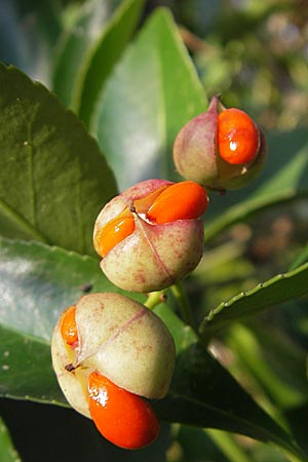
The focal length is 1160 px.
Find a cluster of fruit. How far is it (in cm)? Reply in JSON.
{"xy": [144, 263], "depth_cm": 7.9}
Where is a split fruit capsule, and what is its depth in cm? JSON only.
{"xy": [113, 364], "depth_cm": 7.6}
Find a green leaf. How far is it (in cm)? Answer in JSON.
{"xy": [147, 104], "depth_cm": 11.7}
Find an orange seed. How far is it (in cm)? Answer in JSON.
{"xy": [120, 414], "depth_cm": 7.6}
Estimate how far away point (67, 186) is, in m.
0.091
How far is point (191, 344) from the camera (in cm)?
8.8
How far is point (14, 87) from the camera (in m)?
0.084
